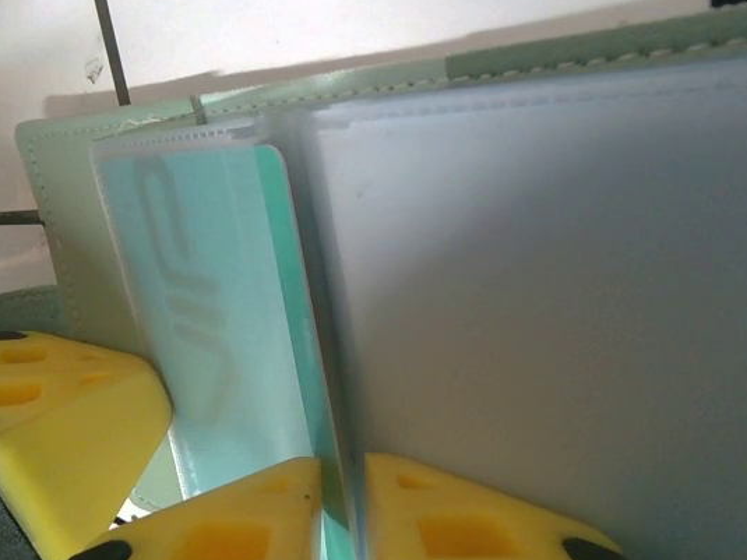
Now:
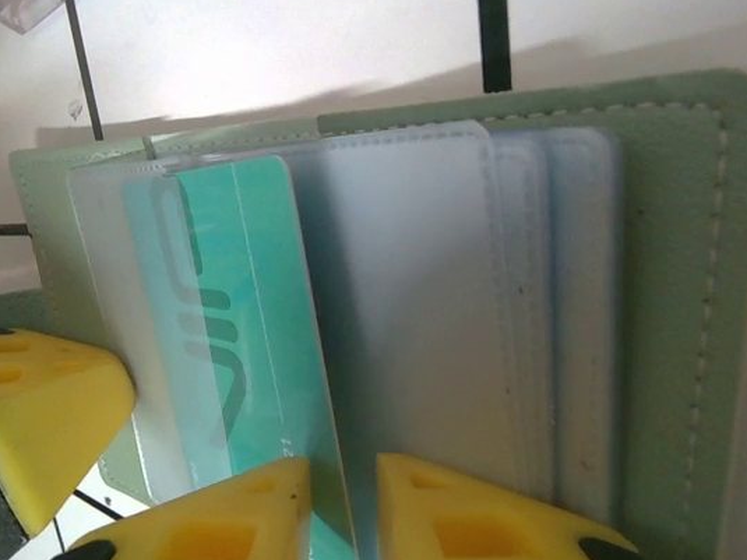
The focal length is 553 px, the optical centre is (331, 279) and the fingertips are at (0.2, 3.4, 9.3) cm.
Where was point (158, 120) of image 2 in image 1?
[208, 76]
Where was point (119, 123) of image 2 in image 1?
[153, 84]
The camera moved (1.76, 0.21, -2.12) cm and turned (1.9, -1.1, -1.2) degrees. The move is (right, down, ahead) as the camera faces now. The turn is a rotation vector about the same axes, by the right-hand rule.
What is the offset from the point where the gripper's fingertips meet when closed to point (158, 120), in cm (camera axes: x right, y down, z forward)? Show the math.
Same point in image 1: (208, 76)
Lens distortion: small
Corrected for the turn = (208, 76) rotated by (-1.9, 1.1, 1.2) degrees = (224, 95)
Disparity in x = 224 - 158 = 66 px
Pixels from centre = 224 - 331 = -107 px
Depth = (focal length * move right - pixels from centre * move ahead) / disparity = (553 * 1.76 - (-107) * (-2.12)) / 66 = (973.28 - 226.84) / 66 = 746.44 / 66 = 11.3 cm
Right of the camera = (x - centre x) * depth / focal length = (158 - 331) * 11.3 / 553 = -3.5 cm
Down from the camera = (y - centre y) * depth / focal length = (120 - 279) * 11.3 / 553 = -3.2 cm
Offset = (right, down, depth) - fingertips = (-3.5, -3.2, 11.3) - (0.2, 3.4, 9.3) = (-3.7, -6.6, 2.0) cm
If I closed now, would that point be between the fingertips? no
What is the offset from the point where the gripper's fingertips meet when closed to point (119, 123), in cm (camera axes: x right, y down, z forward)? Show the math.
Same point in image 1: (153, 84)
Lens distortion: small
Corrected for the turn = (153, 84) rotated by (-1.9, 1.1, 1.2) degrees = (170, 102)
Disparity in x = 170 - 119 = 51 px
Pixels from centre = 170 - 331 = -161 px
Depth = (focal length * move right - pixels from centre * move ahead) / disparity = (553 * 1.76 - (-161) * (-2.12)) / 51 = (973.28 - 341.32) / 51 = 631.96 / 51 = 12.4 cm
Right of the camera = (x - centre x) * depth / focal length = (119 - 331) * 12.4 / 553 = -4.8 cm
Down from the camera = (y - centre y) * depth / focal length = (123 - 279) * 12.4 / 553 = -3.5 cm
Offset = (right, down, depth) - fingertips = (-4.8, -3.5, 12.4) - (0.2, 3.4, 9.3) = (-5.0, -6.9, 3.1) cm
If I closed now, would that point be between the fingertips? no
